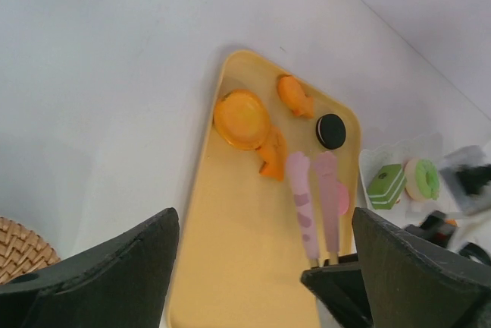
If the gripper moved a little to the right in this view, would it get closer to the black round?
yes

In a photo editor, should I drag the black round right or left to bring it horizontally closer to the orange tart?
left

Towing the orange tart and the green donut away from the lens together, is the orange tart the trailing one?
yes

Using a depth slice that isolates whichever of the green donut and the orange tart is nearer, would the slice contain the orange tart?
yes

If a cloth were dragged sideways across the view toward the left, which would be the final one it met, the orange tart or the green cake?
the orange tart

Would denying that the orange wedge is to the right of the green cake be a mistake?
no

